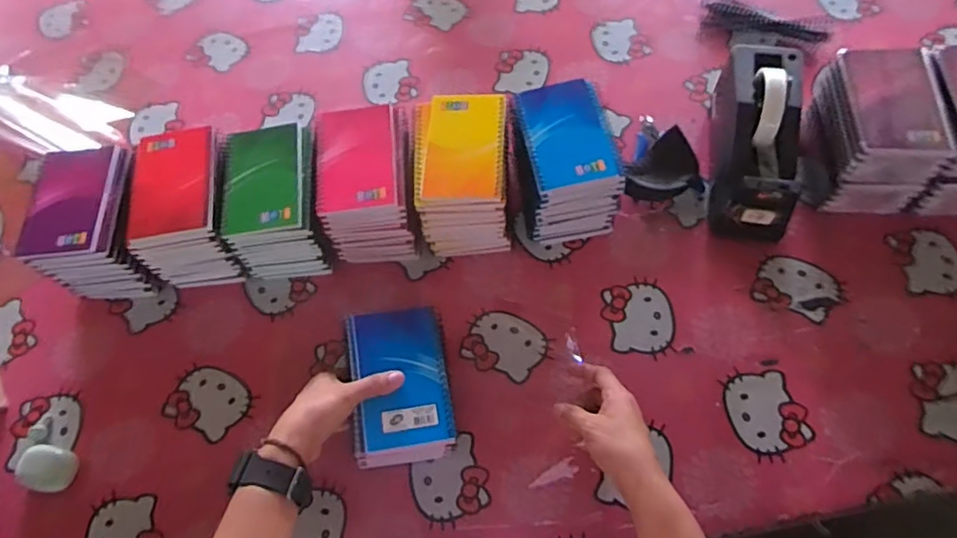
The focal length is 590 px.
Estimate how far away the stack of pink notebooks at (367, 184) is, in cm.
66.3
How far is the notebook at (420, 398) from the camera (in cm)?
56.3
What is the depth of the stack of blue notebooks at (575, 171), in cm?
65.8
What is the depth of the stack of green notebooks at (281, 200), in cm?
65.5
